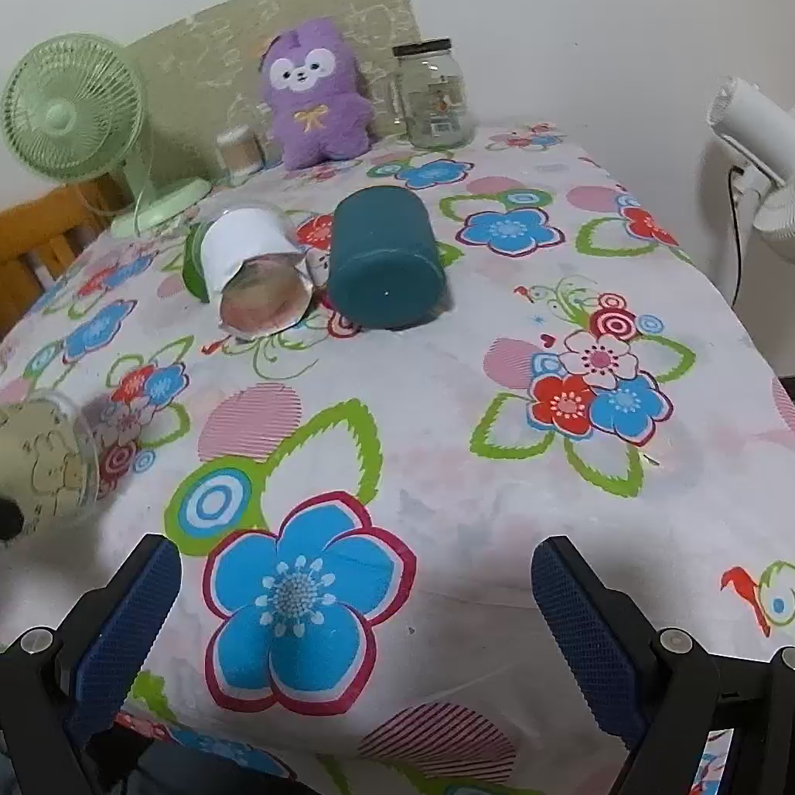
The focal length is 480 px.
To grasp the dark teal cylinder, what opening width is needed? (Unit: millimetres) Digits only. 59
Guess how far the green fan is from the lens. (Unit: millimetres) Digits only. 423
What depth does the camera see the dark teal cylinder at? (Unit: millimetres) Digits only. 241
